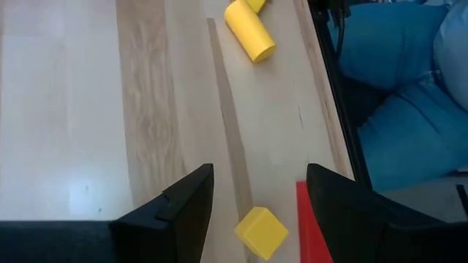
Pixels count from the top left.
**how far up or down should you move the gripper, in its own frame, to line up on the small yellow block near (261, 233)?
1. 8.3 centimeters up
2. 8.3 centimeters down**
2.

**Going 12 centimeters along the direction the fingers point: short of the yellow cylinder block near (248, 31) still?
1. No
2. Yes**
2.

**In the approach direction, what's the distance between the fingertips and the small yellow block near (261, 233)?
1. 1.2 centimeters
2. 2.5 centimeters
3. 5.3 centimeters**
3.

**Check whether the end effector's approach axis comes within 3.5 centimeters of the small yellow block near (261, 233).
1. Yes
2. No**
2.

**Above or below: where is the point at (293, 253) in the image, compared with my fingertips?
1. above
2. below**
2.

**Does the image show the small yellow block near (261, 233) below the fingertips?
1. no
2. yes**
2.

